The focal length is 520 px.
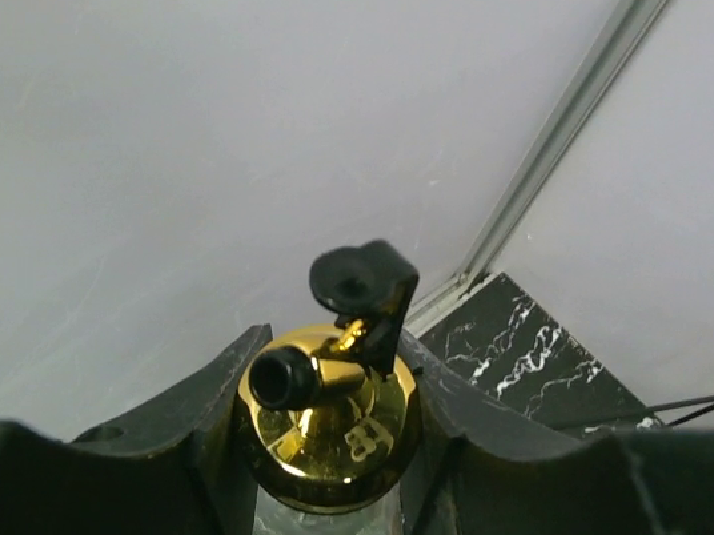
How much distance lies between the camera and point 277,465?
10.6cm

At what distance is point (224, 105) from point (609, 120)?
1.439ft

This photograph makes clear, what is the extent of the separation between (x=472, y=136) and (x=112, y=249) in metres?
0.309

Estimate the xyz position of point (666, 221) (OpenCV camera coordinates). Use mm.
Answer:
(317, -47, 540)

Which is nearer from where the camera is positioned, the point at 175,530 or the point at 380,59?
the point at 175,530

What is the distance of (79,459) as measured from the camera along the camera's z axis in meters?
0.041

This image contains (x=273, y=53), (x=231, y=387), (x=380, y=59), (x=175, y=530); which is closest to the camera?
(x=175, y=530)

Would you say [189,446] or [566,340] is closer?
[189,446]

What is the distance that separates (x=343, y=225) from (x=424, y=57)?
138mm

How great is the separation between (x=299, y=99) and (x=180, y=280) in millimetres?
127

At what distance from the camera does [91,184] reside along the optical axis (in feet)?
0.695

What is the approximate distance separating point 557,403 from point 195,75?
0.613 meters

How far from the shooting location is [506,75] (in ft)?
1.319

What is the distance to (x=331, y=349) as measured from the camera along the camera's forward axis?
0.364 feet

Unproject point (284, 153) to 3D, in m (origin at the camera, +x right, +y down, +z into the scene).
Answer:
(-0.040, -0.062, 0.284)

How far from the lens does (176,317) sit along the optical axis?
33.1cm

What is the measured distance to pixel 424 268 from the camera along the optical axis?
0.642m

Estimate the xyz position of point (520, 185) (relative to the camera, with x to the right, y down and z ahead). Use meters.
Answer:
(0.193, -0.097, 0.624)

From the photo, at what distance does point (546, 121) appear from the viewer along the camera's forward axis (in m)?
0.544

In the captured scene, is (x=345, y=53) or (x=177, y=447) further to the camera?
(x=345, y=53)

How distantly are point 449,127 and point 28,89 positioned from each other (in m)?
0.297

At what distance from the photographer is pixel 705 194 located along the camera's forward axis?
498 mm

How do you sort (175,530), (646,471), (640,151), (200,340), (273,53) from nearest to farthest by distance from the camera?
(646,471), (175,530), (273,53), (200,340), (640,151)
